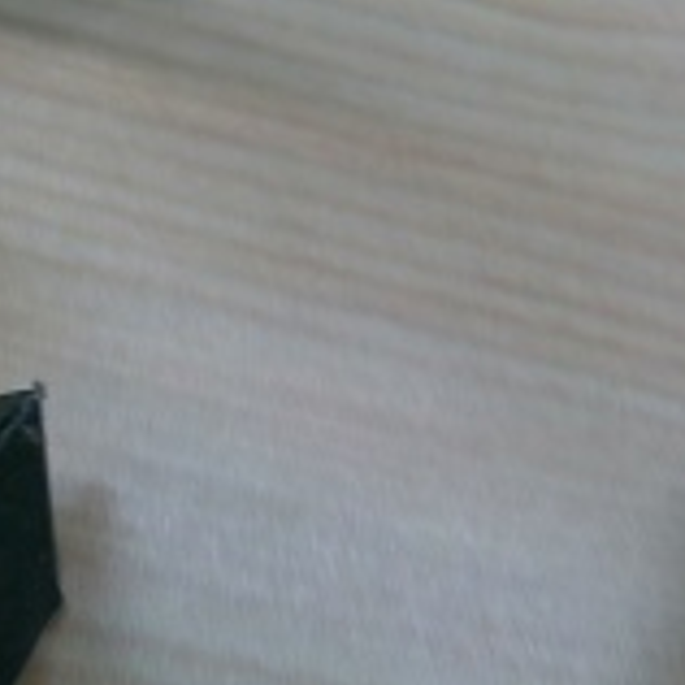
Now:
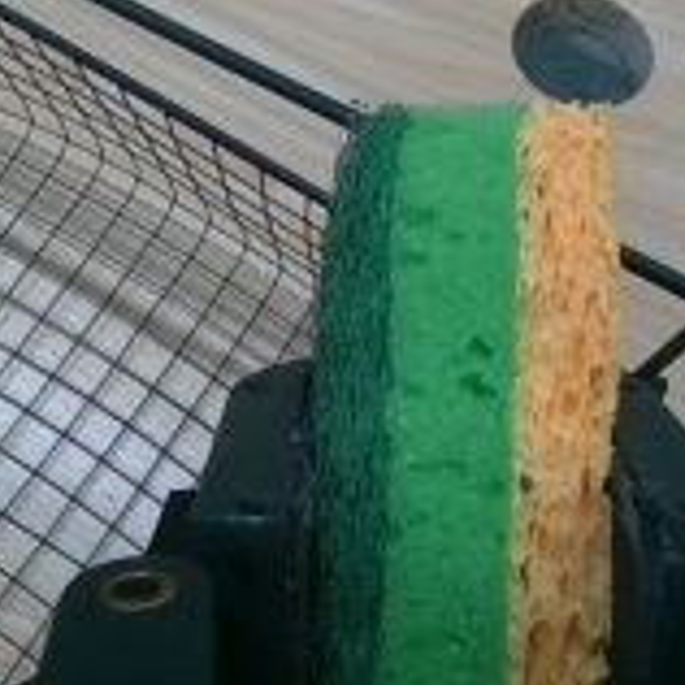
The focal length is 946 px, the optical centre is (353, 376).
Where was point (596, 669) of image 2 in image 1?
moved
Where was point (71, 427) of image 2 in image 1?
out of view
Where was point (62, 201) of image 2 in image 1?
out of view
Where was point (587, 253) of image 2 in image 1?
moved
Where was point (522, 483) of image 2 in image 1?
moved
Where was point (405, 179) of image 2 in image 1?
moved
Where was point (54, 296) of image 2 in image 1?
out of view
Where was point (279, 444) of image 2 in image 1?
on the gripper
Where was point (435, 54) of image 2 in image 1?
out of view
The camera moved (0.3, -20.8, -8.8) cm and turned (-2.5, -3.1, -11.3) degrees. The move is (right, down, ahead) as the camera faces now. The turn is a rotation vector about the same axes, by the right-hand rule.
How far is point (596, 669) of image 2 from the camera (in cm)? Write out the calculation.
Same point in image 1: it moved, so can't triangulate
Depth by eye: about 7.8 cm
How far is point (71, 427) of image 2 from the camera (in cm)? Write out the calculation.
Same point in image 1: out of view, so can't triangulate
Depth by eye: about 26.5 cm
